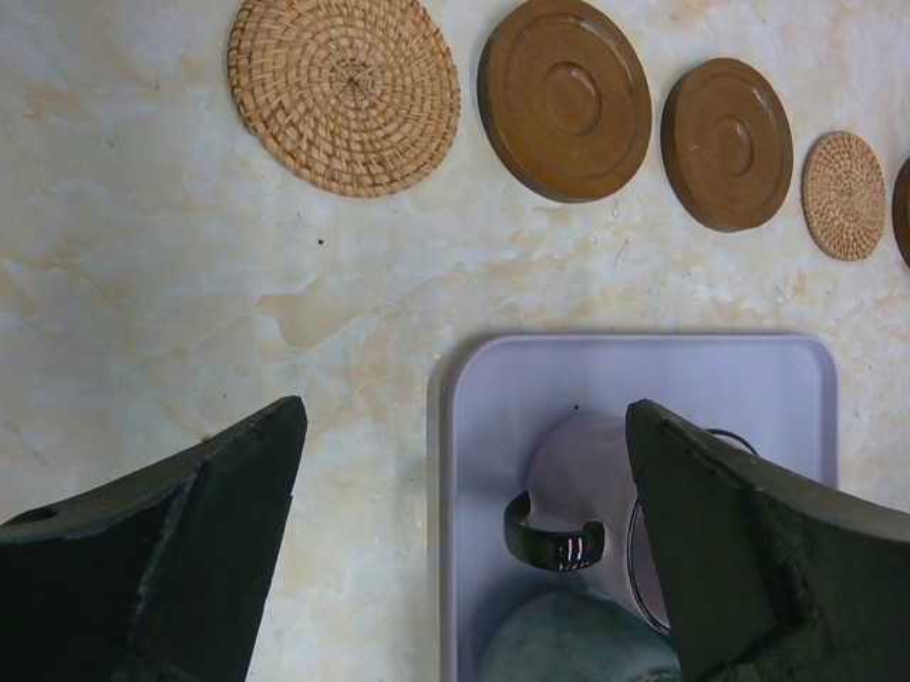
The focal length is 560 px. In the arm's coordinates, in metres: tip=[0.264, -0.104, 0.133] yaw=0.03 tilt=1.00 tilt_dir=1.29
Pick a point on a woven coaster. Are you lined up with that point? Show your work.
Woven coaster: at (346, 84)
Going straight down, the gripper lands at: (360, 398)
Gap right in the picture ≈ -0.011 m
Gap up in the picture ≈ 0.141 m
Picture right, in the arm's axes = (cos(yaw), sin(yaw)) = (cos(0.03), sin(0.03)) = (1.000, 0.030)
Picture up, in the arm's axes = (-sin(yaw), cos(yaw)) = (-0.030, 1.000)
Move = gap right × picture right + gap up × picture up = -0.011 × (1.000, 0.030) + 0.141 × (-0.030, 1.000) = (-0.015, 0.141) m
Goal = tip + move = (0.264, -0.104) + (-0.015, 0.141) = (0.249, 0.037) m
Distance to move = √((-0.015)² + 0.141²) = 0.142 m
Lined up (within 0.02 m)? 0.142 ≥ 0.02, so no
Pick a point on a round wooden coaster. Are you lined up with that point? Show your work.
Round wooden coaster: at (563, 95)
Going straight down, the gripper lands at: (360, 398)
Gap right in the picture ≈ 0.107 m
Gap up in the picture ≈ 0.161 m
Picture right, in the arm's axes = (cos(yaw), sin(yaw)) = (cos(0.03), sin(0.03)) = (1.000, 0.030)
Picture up, in the arm's axes = (-sin(yaw), cos(yaw)) = (-0.030, 1.000)
Move = gap right × picture right + gap up × picture up = 0.107 × (1.000, 0.030) + 0.161 × (-0.030, 1.000) = (0.102, 0.164) m
Goal = tip + move = (0.264, -0.104) + (0.102, 0.164) = (0.366, 0.060) m
Distance to move = √(0.102² + 0.164²) = 0.193 m
Lined up (within 0.02 m)? 0.193 ≥ 0.02, so no
